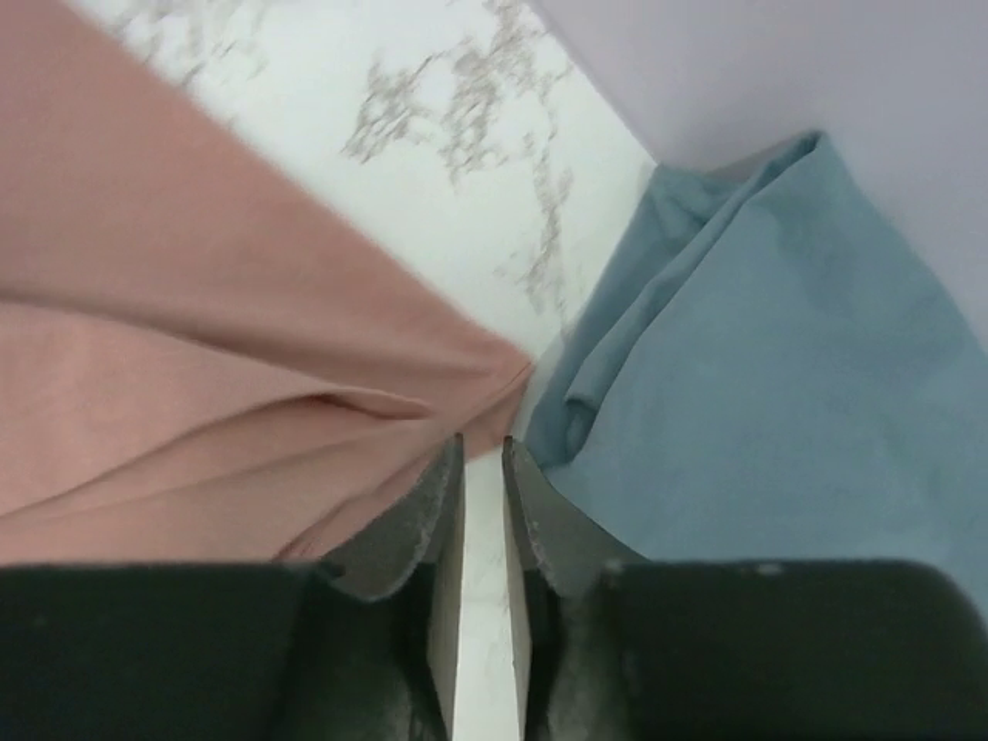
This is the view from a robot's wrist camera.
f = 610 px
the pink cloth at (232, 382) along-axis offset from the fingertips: 0.072m
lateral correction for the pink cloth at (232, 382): Left
